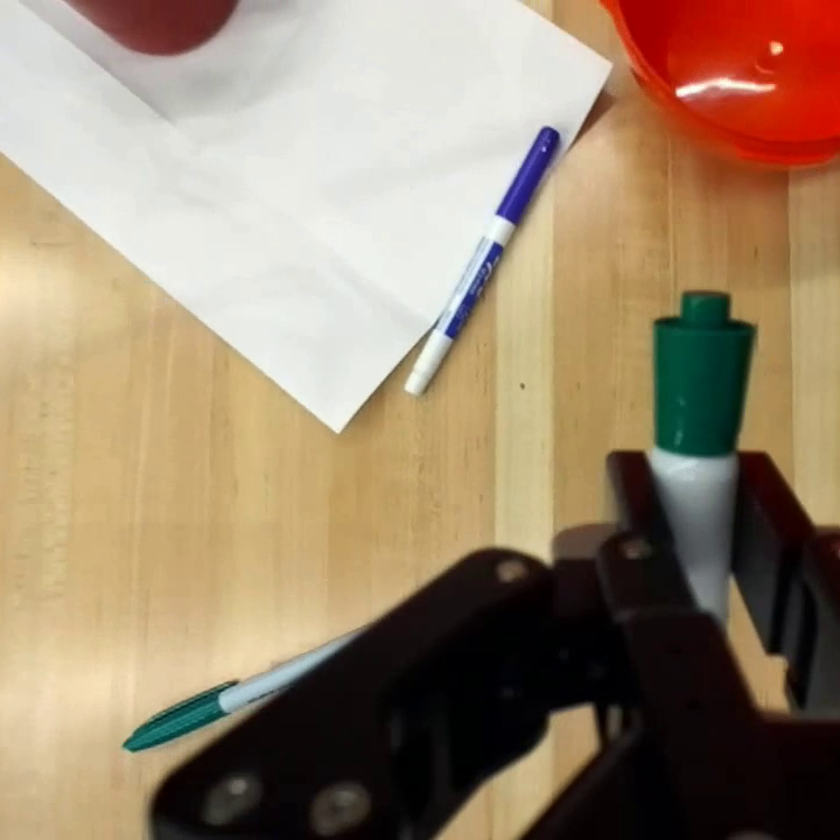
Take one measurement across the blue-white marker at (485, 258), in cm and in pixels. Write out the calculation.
True size ≈ 13.7 cm
Edges: (412, 393), (555, 130)
Size in pixels = √((555 − 412)² + (393 − 130)²) = 299 px
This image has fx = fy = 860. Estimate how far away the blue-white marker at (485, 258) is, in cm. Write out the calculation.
Depth = focal length × true size ÷ size in pixels = 860 × 13.7 ÷ 299 = 39.4 cm
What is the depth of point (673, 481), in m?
0.154
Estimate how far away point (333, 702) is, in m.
0.092
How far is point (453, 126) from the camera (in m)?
0.406
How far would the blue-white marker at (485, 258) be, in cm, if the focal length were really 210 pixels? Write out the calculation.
Depth = focal length × true size ÷ size in pixels = 210 × 13.7 ÷ 299 = 9.6 cm
